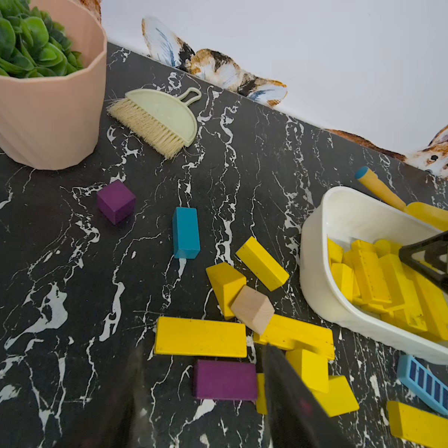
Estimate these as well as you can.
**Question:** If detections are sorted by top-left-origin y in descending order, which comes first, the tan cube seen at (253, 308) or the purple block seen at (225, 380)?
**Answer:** The purple block.

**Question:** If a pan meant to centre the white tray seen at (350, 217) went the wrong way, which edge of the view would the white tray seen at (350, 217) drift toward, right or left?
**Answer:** Right.

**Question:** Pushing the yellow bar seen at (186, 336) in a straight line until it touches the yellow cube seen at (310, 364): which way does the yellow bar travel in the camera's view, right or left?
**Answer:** Right.

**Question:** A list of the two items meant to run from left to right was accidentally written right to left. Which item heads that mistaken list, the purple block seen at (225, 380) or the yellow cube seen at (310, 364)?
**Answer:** The yellow cube.

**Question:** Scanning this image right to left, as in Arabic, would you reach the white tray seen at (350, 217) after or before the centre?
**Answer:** Before.

